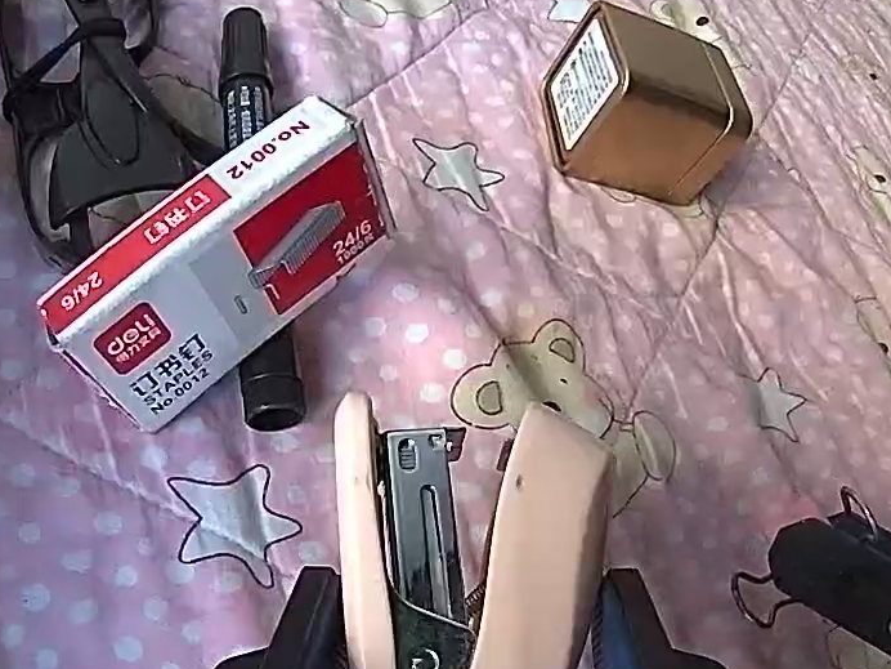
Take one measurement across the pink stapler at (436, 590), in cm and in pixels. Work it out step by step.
Physical size ≈ 3.5 cm
Opposite edges: (341, 583), (594, 602)
Apparent size = √((594 - 341)² + (602 - 583)²) = 254 px
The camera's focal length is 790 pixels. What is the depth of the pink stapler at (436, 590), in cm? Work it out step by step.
Distance from the camera = focal length · physical size / apparent size = 790 · 3.5 / 254 = 10.9 cm
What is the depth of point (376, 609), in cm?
10.4
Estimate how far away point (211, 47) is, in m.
0.218
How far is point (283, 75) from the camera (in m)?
0.225
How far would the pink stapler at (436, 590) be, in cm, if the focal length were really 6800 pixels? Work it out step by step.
Distance from the camera = focal length · physical size / apparent size = 6800 · 3.5 / 254 = 93.7 cm
